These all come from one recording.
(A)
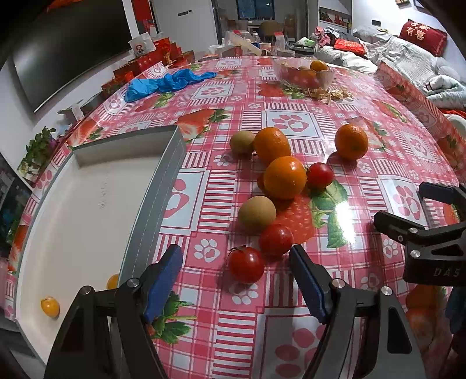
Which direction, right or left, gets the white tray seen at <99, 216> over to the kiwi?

Right

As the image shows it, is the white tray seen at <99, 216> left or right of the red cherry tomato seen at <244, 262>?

Left

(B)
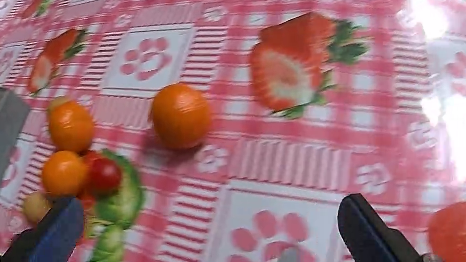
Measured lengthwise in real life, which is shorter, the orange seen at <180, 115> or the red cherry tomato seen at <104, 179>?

The red cherry tomato

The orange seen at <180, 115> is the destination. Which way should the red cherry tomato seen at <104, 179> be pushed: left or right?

Right

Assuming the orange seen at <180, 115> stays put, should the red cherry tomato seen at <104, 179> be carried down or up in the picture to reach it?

Up

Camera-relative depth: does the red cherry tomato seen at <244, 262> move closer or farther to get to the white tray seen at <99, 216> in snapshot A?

Farther

